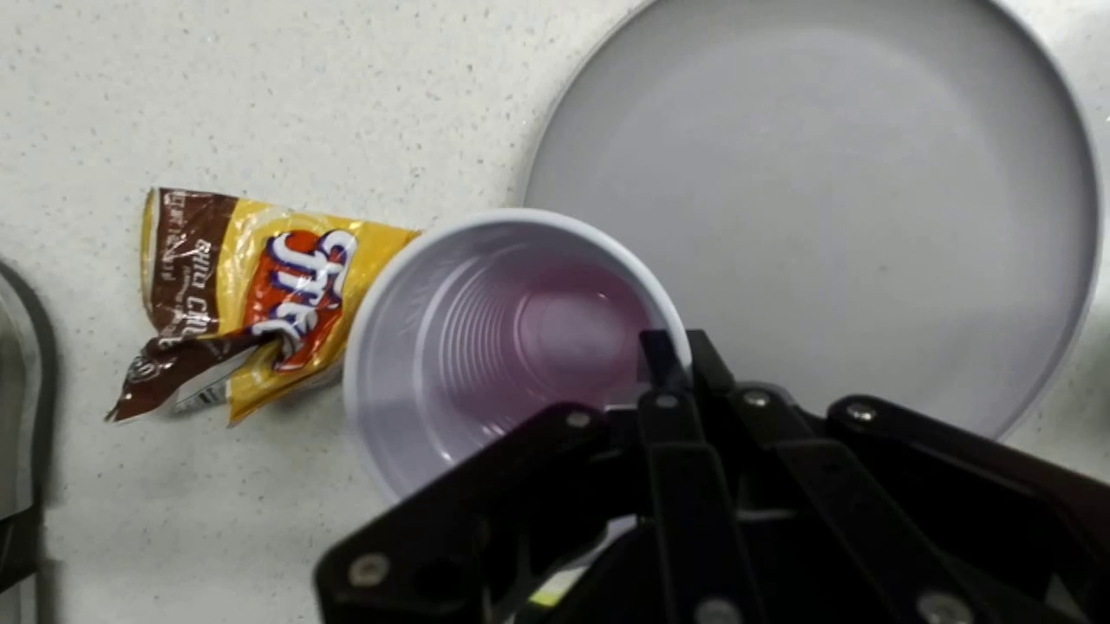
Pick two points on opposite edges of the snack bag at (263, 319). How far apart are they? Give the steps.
True size: about 9.7 cm
Edges: (246, 415), (283, 209)
Size in the image = sqrt((283 - 246)^2 + (415 - 209)^2) = 209 px
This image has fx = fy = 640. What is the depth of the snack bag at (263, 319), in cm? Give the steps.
Distance from the camera = focal length * true size / size in the image = 640 * 9.7 / 209 = 29.7 cm
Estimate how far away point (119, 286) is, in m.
0.322
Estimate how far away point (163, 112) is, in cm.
30.9
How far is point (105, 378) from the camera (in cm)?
32.8
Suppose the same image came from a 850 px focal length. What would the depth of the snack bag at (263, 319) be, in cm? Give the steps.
Distance from the camera = focal length * true size / size in the image = 850 * 9.7 / 209 = 39.4 cm
